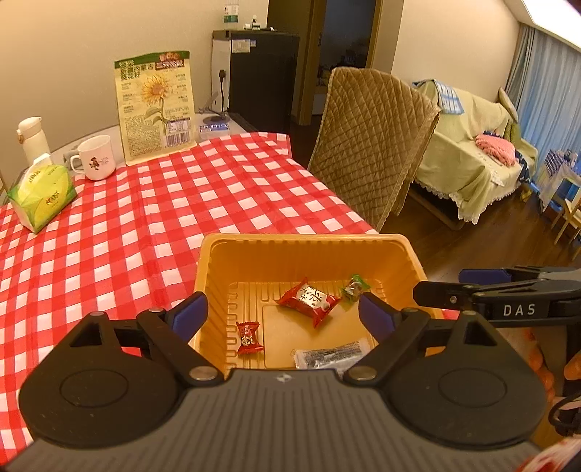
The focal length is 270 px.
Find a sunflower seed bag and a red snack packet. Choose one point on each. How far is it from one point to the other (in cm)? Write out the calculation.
Sunflower seed bag: pixel (156, 109), depth ≈ 55.1 cm
Red snack packet: pixel (303, 297), depth ≈ 31.5 cm
Difference across the image ≈ 49.3 cm
Depth difference = 55.1 - 31.5 = 23.6 cm
Straight-line distance = √(difference across the image² + depth difference²) = √(49.3² + 23.6²) = 54.7 cm
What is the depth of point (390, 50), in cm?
154.4
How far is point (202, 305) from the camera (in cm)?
13.0
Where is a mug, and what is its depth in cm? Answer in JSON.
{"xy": [95, 151], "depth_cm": 46.2}
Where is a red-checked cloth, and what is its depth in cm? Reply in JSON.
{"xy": [122, 251], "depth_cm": 37.2}
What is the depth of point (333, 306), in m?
0.317
